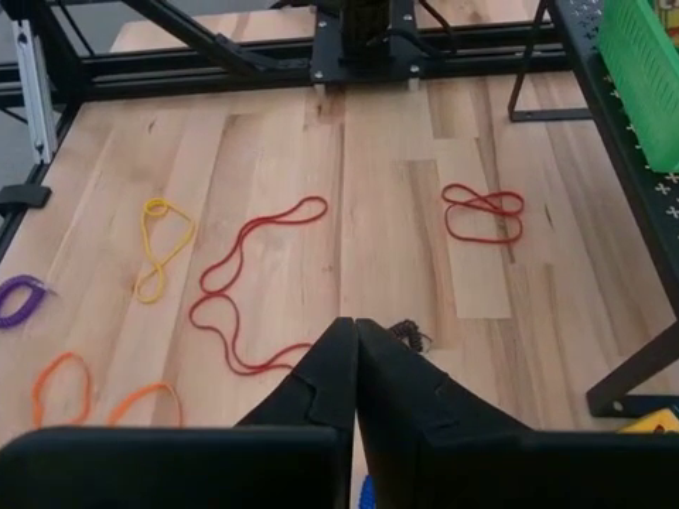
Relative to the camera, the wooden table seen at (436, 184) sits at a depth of 0.444m.
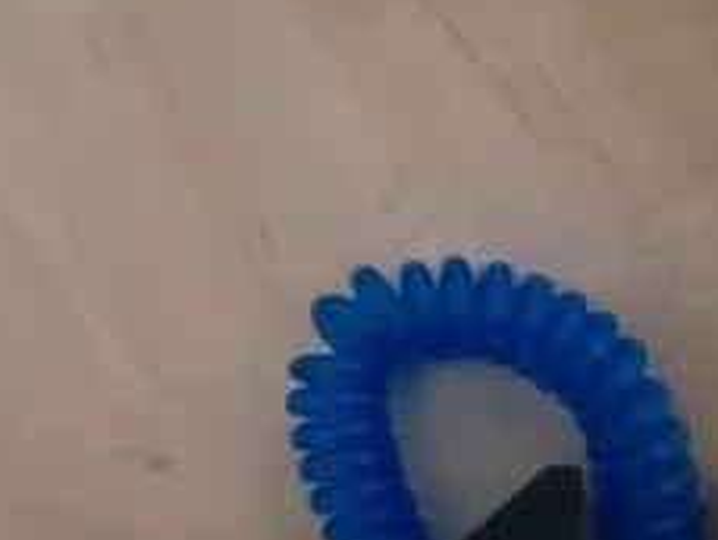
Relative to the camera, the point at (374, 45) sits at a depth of 0.116m.
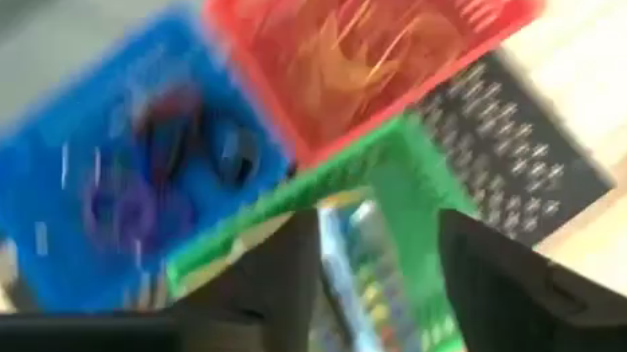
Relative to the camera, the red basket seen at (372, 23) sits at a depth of 0.267m.
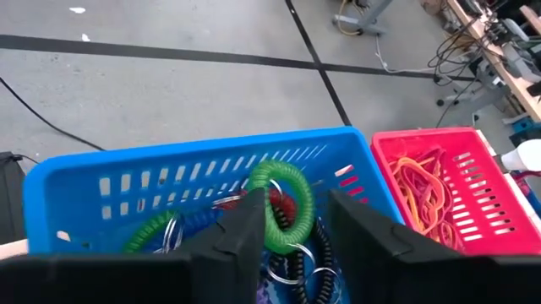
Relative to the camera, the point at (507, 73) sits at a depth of 1.477m.
